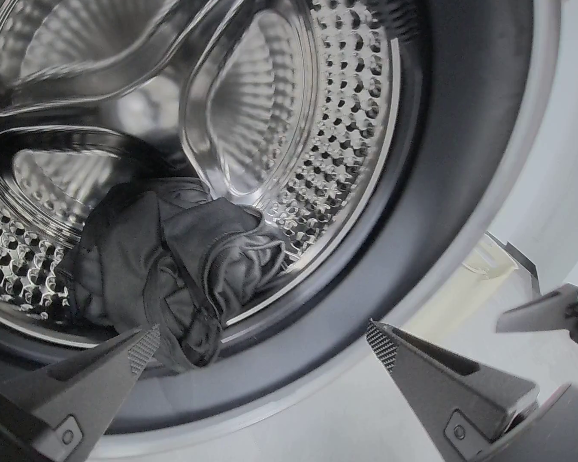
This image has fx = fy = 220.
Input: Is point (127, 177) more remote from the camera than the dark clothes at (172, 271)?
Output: Yes
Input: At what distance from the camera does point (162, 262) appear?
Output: 7.0 in
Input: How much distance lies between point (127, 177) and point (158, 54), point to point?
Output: 6.7 in
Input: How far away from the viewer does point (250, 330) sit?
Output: 7.5 in
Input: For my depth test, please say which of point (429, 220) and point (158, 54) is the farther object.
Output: Point (158, 54)
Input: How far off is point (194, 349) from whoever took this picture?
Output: 6.5 in
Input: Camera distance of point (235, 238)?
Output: 8.0 in
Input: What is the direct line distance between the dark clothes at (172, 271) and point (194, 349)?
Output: 2.8 in
